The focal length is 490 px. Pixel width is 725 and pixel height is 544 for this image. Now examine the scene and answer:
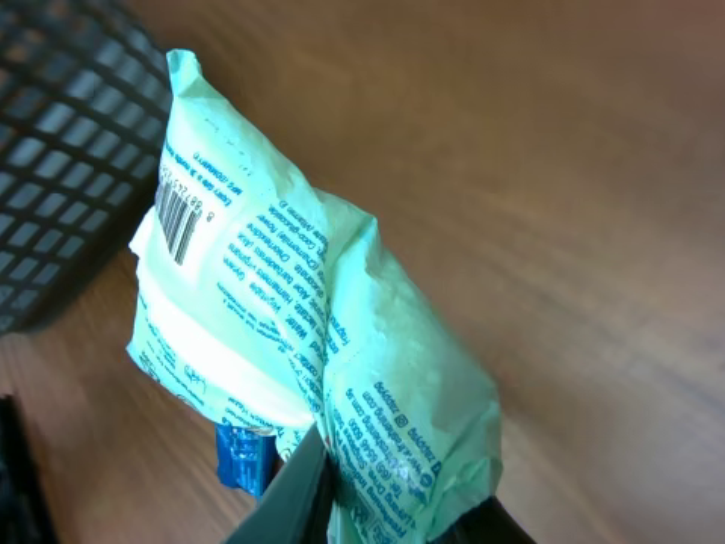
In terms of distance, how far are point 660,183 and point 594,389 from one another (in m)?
0.148

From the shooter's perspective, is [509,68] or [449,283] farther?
[509,68]

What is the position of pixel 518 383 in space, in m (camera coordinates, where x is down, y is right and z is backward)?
(0.075, 0.105, -0.326)

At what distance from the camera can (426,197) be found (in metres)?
0.399

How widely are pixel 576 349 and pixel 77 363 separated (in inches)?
18.81

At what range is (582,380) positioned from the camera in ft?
1.017

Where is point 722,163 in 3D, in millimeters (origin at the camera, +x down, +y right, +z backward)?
(-72, 239, -313)

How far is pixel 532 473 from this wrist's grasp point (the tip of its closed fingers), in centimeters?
25.4

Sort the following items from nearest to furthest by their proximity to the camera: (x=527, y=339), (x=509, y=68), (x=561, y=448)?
(x=561, y=448) < (x=527, y=339) < (x=509, y=68)

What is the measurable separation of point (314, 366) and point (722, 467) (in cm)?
29.1

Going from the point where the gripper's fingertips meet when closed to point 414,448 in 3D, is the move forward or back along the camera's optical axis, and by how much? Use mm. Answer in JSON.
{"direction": "back", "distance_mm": 19}

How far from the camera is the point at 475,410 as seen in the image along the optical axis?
82 millimetres

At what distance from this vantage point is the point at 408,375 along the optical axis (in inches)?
3.16

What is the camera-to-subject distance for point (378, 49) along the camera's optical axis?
472 mm

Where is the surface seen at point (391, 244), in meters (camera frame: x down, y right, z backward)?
(-0.023, 0.024, -0.399)

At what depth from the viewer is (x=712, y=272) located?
0.976ft

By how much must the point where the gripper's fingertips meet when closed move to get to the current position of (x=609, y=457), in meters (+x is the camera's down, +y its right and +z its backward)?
(0.078, 0.147, -0.196)

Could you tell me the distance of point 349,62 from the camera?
1.581 feet

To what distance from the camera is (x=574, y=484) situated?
29.4 centimetres

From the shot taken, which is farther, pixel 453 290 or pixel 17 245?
pixel 17 245

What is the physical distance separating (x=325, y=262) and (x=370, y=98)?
15.66 inches

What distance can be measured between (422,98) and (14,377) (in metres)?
0.526

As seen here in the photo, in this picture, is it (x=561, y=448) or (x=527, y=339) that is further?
(x=527, y=339)

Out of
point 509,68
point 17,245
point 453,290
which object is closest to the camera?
point 453,290

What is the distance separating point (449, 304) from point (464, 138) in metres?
0.141

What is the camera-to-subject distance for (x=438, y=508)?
70mm

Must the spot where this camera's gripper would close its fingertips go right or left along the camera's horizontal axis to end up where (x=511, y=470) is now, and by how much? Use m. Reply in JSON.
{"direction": "right", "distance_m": 0.093}
